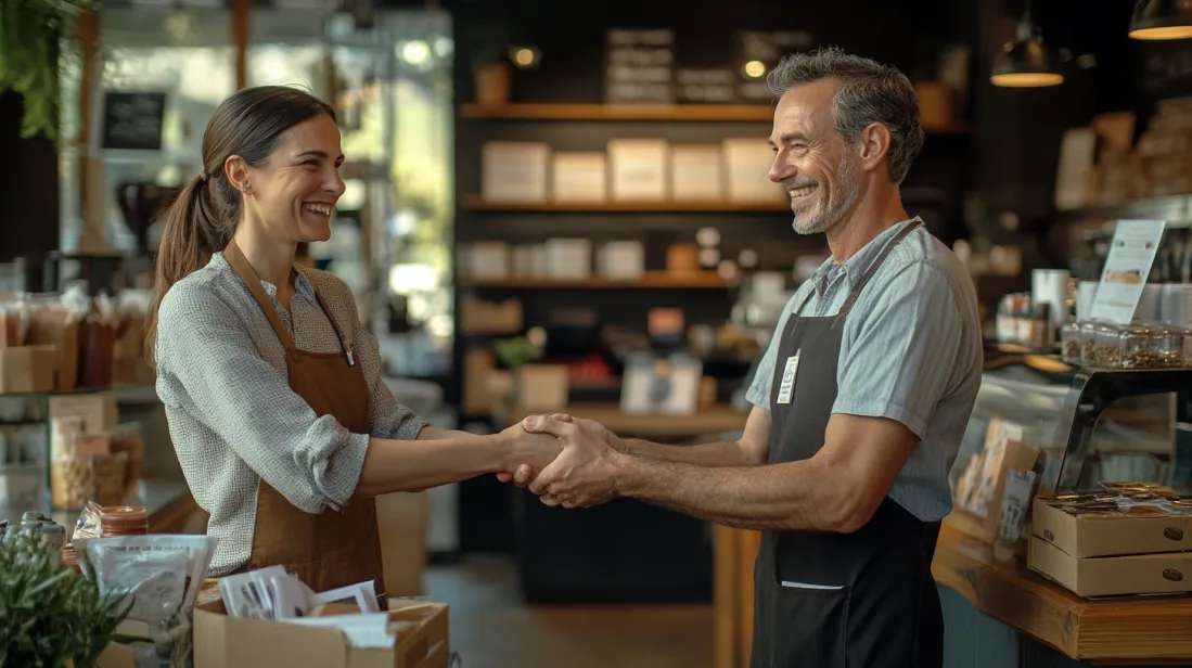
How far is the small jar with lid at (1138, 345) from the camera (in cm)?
256.1
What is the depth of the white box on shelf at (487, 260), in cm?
766.4
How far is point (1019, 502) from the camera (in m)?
2.621
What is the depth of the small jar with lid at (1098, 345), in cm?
265.6
